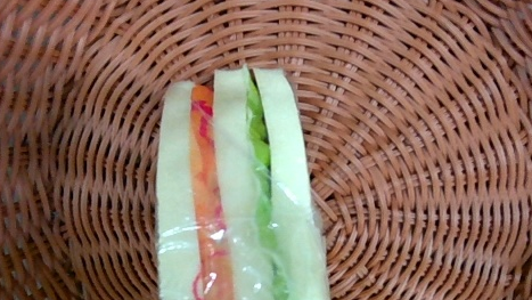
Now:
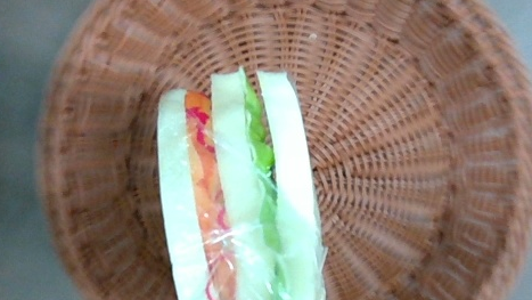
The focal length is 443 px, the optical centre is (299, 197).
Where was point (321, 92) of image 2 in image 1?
[343, 77]
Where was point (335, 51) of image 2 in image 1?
[364, 13]
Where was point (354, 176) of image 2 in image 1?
[393, 207]
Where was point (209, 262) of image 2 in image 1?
moved
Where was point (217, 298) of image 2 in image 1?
moved
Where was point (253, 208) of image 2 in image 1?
moved
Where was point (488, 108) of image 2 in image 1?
out of view
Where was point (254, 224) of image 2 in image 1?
moved
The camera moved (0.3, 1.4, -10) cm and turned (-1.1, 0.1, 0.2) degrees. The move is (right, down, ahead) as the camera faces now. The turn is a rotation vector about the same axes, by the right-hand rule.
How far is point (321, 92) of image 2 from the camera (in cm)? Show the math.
In image 1: (343, 77)
Lens distortion: small
Without the rotation = (343, 77) rotated by (1.1, -0.1, -0.2) degrees = (342, 68)
Disparity in y = 68 - 92 = -24 px
Pixels from centre = 68 - 197 = -129 px
Depth = (focal length * move down - pixels from centre * move ahead) / disparity = (443 * 1.4 - (-129) * (-10)) / (-24) = (620.2 - 1290) / (-24) = -669.8 / (-24) = 27.9 cm
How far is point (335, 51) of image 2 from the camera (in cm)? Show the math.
In image 1: (364, 13)
Lens distortion: small
Without the rotation = (364, 13) rotated by (1.1, -0.1, -0.2) degrees = (363, 3)
Disparity in y = 3 - 51 = -48 px
Pixels from centre = 3 - 197 = -194 px
Depth = (focal length * move down - pixels from centre * move ahead) / disparity = (443 * 1.4 - (-194) * (-10)) / (-48) = (620.2 - 1940) / (-48) = -1319.8 / (-48) = 27.5 cm
